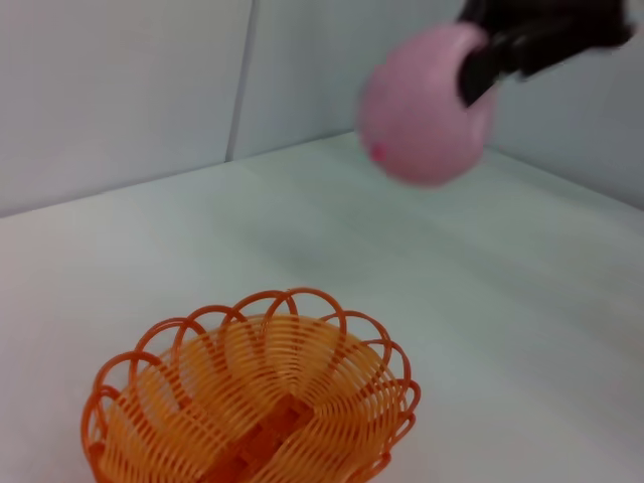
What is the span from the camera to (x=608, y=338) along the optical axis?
0.467m

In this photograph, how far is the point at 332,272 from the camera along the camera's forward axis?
17.94 inches

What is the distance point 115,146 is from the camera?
0.467 metres

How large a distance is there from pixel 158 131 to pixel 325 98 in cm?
23.7

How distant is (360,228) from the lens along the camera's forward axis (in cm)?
53.1

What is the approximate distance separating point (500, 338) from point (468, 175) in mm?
329

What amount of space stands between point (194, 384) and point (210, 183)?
11.00 inches

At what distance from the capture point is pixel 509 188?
0.711 metres

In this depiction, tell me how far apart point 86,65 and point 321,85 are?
295 mm

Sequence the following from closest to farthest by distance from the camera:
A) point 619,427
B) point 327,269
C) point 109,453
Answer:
point 109,453, point 619,427, point 327,269

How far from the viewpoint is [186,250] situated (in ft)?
1.430

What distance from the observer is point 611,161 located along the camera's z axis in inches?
30.43

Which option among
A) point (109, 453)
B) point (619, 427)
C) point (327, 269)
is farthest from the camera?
point (327, 269)

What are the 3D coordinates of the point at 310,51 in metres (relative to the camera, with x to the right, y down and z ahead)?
(-0.005, -0.191, 0.609)

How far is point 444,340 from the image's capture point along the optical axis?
1.353 ft

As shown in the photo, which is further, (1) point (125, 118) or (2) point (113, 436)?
(1) point (125, 118)

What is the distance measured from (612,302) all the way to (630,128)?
1.065 ft

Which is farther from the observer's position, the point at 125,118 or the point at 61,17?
the point at 125,118

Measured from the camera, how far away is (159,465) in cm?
25.5

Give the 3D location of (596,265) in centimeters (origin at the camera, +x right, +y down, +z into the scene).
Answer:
(26.3, 2.0, 58.0)

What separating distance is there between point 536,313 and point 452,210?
168 millimetres

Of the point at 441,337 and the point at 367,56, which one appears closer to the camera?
the point at 441,337

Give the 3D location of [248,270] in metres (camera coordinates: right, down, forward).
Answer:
(-0.047, 0.018, 0.432)
